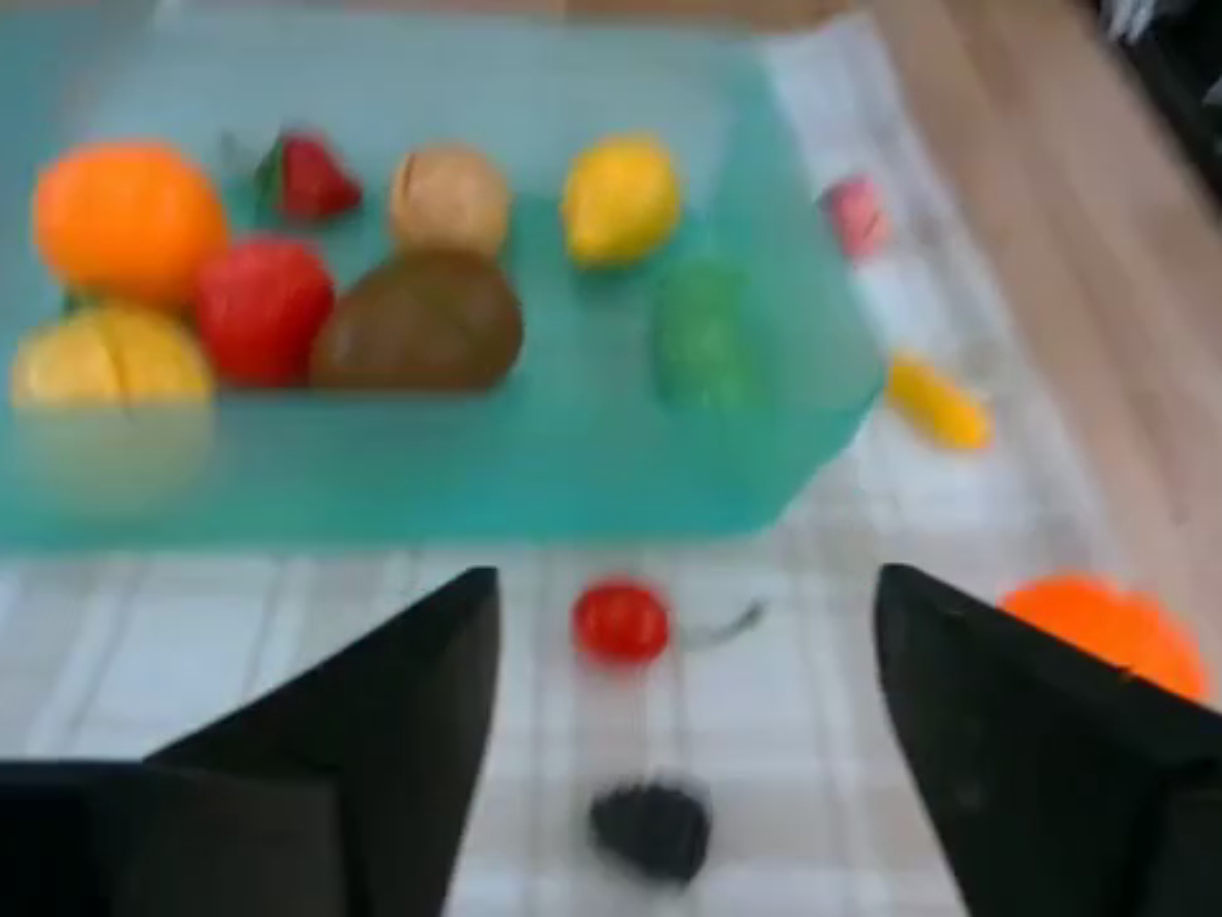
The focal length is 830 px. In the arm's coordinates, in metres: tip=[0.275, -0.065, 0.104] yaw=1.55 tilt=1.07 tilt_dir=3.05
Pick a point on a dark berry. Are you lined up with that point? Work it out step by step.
Dark berry: pixel (653, 821)
Going straight down, the gripper lands at: (577, 853)
Gap right in the picture ≈ 0.015 m
Gap up in the picture ≈ 0.003 m
Picture right, in the arm's axes = (cos(yaw), sin(yaw)) = (cos(1.55), sin(1.55)) = (0.021, 1.000)
Picture up, in the arm's axes = (-sin(yaw), cos(yaw)) = (-1.000, 0.021)
Move = gap right × picture right + gap up × picture up = 0.015 × (0.021, 1.000) + 0.003 × (-1.000, 0.021) = (-0.003, 0.015) m
New position = tip + move = (0.275, -0.065) + (-0.003, 0.015) = (0.272, -0.050) m
Length of the move = √((-0.003)² + 0.015²) = 0.015 m
Lined up (within 0.02 m)? 0.015 < 0.02, so yes
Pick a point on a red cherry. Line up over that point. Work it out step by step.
Red cherry: pixel (619, 620)
Going straight down, the gripper lands at: (577, 853)
Gap right in the picture ≈ 0.007 m
Gap up in the picture ≈ 0.050 m
Picture right, in the arm's axes = (cos(yaw), sin(yaw)) = (cos(1.55), sin(1.55)) = (0.021, 1.000)
Picture up, in the arm's axes = (-sin(yaw), cos(yaw)) = (-1.000, 0.021)
Move = gap right × picture right + gap up × picture up = 0.007 × (0.021, 1.000) + 0.050 × (-1.000, 0.021) = (-0.050, 0.008) m
New position = tip + move = (0.275, -0.065) + (-0.050, 0.008) = (0.225, -0.057) m
Length of the move = √((-0.050)² + 0.008²) = 0.051 m
Lined up before moving (within 0.02 m)? 0.051 ≥ 0.02, so no
